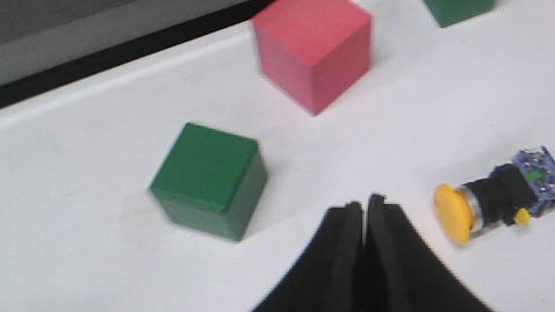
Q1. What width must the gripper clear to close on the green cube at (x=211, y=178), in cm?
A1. 6.0 cm

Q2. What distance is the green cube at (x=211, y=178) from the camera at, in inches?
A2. 12.8 in

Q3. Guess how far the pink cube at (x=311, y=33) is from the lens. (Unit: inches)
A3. 14.4 in

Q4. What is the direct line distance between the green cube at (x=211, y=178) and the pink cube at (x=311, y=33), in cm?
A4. 11.1 cm

